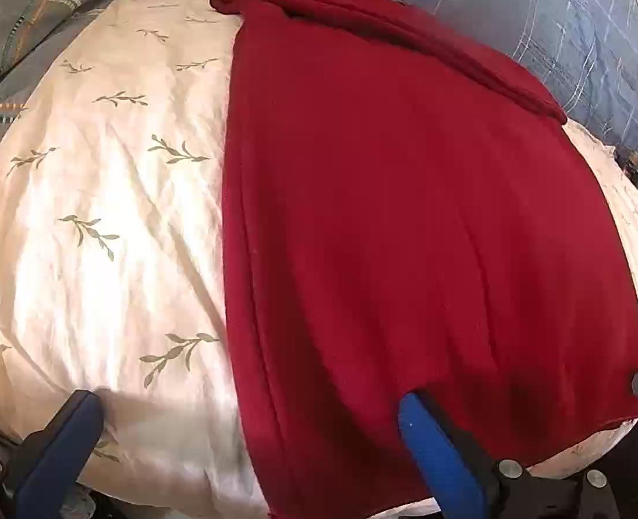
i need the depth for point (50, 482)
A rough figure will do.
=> The camera is 0.05m from point (50, 482).
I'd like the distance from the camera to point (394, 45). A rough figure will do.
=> Approximately 0.25m.
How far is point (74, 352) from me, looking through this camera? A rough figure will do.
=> Roughly 0.09m from the viewpoint.
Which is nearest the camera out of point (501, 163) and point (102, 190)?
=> Point (102, 190) is closest.
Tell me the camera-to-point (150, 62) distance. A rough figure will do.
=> Depth: 0.16m.
